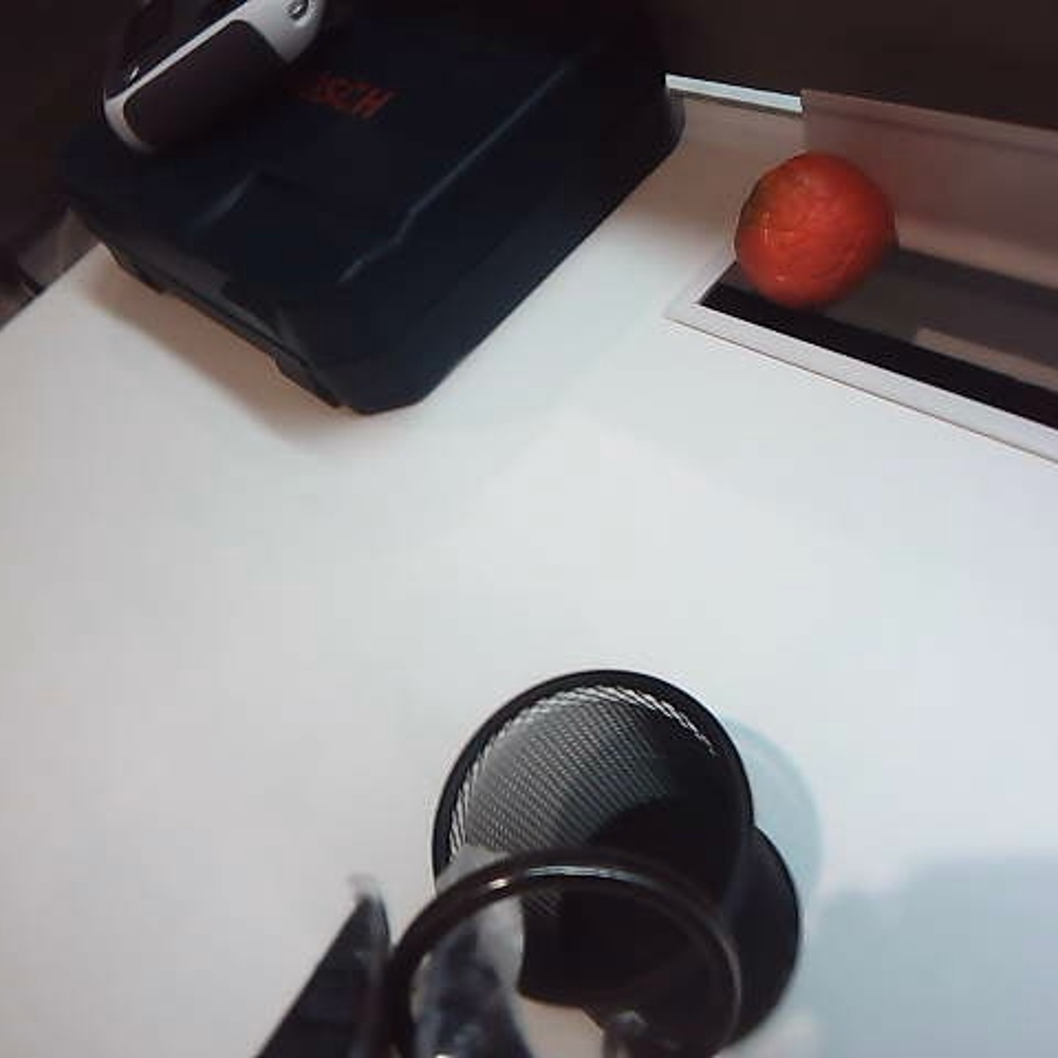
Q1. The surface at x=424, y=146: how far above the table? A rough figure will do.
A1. 9 cm

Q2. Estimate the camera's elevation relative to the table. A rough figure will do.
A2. 36 cm

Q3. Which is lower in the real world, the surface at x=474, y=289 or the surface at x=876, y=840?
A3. the surface at x=876, y=840

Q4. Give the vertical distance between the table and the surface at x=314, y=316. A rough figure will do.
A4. 8 cm

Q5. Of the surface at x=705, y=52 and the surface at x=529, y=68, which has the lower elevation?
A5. the surface at x=705, y=52

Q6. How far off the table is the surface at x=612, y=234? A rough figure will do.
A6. 0 cm

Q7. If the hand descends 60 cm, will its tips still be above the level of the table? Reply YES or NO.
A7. NO

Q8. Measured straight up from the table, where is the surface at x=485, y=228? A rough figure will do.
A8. 6 cm

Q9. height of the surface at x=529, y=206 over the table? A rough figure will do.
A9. 5 cm

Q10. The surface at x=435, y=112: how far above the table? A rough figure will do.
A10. 9 cm

